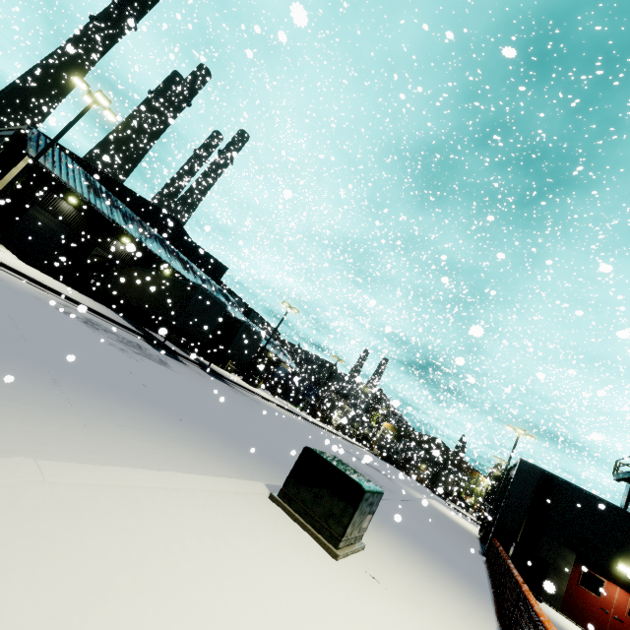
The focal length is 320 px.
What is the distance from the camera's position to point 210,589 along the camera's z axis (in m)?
2.68

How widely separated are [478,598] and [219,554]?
7.71 metres

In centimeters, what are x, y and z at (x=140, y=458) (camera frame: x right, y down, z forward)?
(-266, 218, 479)

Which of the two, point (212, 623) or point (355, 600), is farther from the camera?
point (355, 600)

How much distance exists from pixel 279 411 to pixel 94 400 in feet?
75.0

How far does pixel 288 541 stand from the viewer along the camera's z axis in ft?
14.3

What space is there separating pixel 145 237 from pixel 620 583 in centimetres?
3496

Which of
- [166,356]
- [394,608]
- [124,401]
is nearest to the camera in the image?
[394,608]

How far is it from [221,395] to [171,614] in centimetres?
1503

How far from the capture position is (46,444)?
3721mm

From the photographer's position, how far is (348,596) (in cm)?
392

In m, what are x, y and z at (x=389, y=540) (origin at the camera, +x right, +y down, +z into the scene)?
(1.78, 5.41, 7.55)

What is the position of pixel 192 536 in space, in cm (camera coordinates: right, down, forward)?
(-124, 225, 320)

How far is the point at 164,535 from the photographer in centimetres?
298

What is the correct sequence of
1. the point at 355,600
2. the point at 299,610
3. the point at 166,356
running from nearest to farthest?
1. the point at 299,610
2. the point at 355,600
3. the point at 166,356

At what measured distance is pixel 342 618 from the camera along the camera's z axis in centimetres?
338

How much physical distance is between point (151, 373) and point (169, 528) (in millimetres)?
9211

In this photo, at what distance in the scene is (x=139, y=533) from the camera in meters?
2.81

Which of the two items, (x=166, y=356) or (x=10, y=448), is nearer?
(x=10, y=448)

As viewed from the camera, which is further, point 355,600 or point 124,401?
point 124,401

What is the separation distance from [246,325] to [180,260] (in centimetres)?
1323

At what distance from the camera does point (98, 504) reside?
2.85 metres

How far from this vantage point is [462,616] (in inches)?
222
